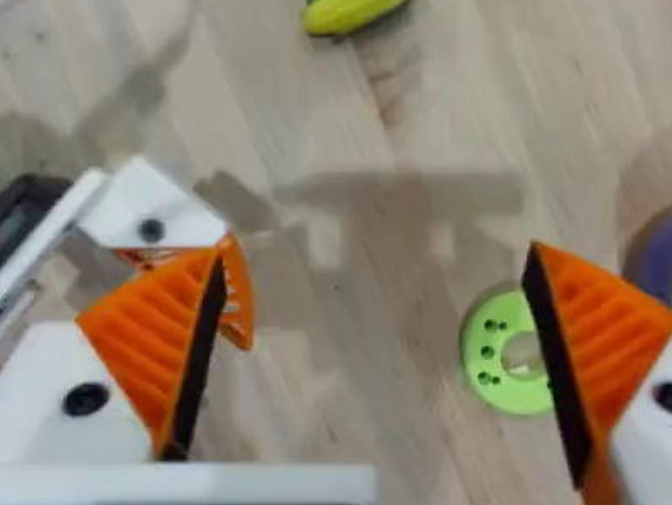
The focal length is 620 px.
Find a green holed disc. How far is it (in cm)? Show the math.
Location: (498, 323)
Edges: (487, 295), (515, 412)
Size in the image = √((515 - 487)² + (412 - 295)²) = 120 px
Physical size ≈ 8.6 cm
Depth = focal length × physical size / size in the image = 620 × 8.6 / 120 = 44.4 cm
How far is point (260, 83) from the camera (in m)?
0.44
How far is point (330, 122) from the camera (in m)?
0.44
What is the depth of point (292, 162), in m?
0.44
